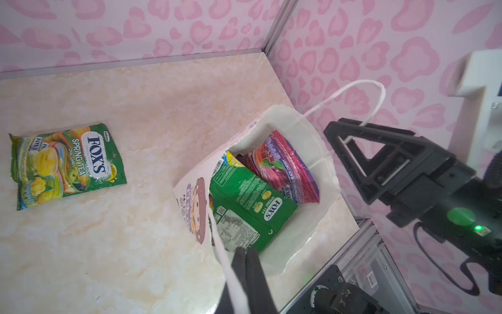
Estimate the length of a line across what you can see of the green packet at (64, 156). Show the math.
Physical size ≈ 12.3 cm
Edge pixels: (60, 131), (71, 194)
Apparent size = √((71 - 60)² + (194 - 131)²) = 64 px
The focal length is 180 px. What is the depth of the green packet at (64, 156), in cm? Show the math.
Depth = focal length · physical size / apparent size = 180 · 12.3 / 64 = 34.6 cm
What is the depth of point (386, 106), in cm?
48.5
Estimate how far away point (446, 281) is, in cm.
49.1
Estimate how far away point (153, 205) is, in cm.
39.9
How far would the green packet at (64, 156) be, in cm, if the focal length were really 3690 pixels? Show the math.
Depth = focal length · physical size / apparent size = 3690 · 12.3 / 64 = 709.2 cm
